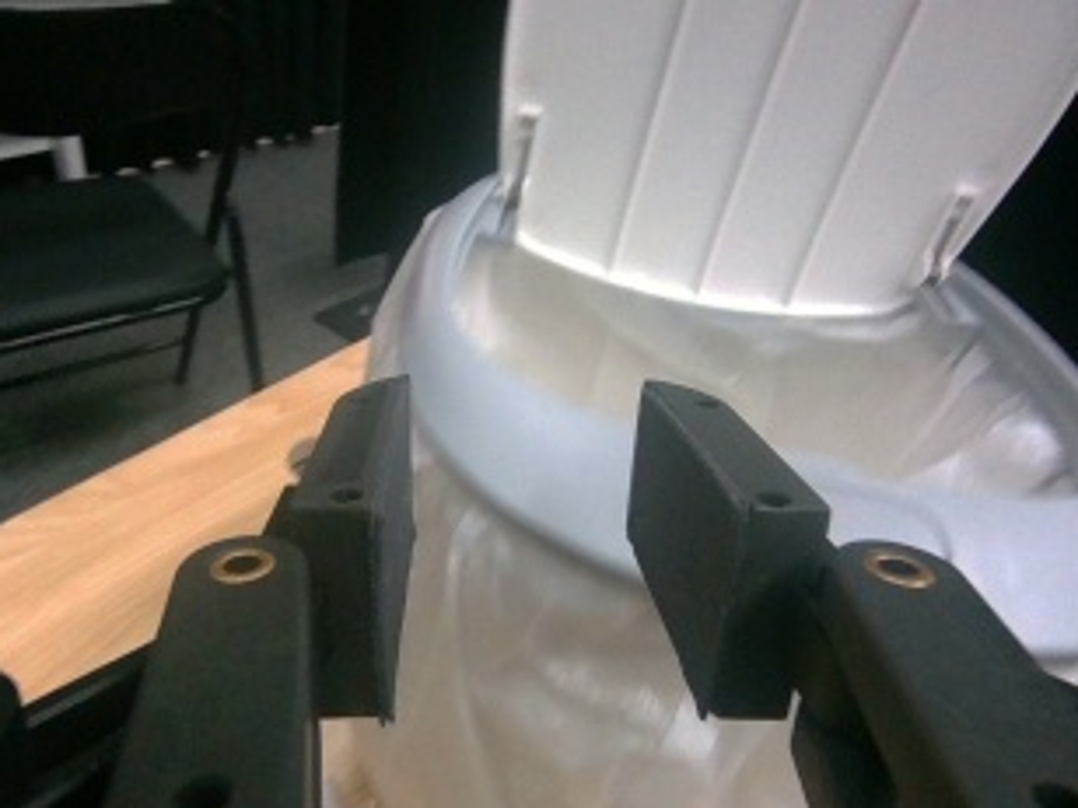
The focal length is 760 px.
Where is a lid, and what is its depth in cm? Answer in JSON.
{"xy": [768, 152], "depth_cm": 24.4}
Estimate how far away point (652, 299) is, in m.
0.28
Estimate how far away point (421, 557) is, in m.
0.17
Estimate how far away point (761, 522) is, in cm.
7.4
